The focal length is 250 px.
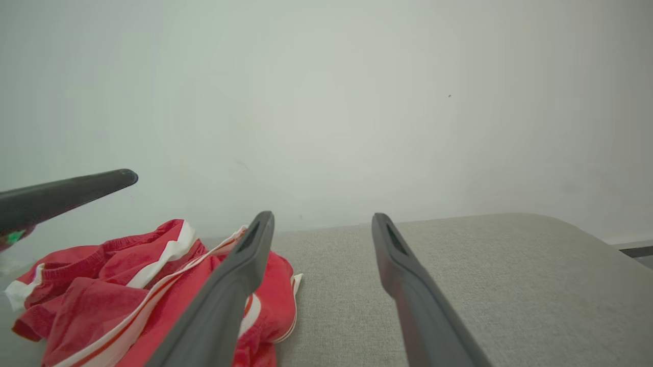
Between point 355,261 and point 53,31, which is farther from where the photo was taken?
point 53,31

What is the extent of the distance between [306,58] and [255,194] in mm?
370

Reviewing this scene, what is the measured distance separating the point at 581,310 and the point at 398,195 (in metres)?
0.46

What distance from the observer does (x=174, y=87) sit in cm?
60.0

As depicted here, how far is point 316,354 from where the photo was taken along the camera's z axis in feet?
0.71

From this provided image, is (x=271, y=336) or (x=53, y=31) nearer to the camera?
(x=271, y=336)

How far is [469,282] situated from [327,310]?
16.0cm

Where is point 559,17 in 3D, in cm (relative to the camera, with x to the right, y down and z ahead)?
(50.7, -35.5, 49.9)

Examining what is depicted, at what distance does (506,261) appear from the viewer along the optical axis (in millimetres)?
302

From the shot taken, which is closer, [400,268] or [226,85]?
[400,268]

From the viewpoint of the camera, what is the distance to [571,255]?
307 millimetres

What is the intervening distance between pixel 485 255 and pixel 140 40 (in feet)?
2.64

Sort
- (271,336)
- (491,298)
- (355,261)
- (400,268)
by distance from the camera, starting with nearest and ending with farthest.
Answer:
1. (400,268)
2. (271,336)
3. (491,298)
4. (355,261)

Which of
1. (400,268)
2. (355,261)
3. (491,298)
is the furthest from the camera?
(355,261)

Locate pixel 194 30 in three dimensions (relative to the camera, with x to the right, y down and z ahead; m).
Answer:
(-0.292, -0.344, 0.554)

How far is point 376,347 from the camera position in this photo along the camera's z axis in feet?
0.70

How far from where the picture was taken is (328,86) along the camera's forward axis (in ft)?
1.91

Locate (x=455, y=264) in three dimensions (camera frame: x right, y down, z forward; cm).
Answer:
(16.2, 10.1, 30.4)

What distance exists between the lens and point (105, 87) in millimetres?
605

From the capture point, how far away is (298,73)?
57.5 cm

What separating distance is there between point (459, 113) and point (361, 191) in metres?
0.30

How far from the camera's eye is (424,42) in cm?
53.6

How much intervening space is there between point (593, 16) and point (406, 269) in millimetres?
793
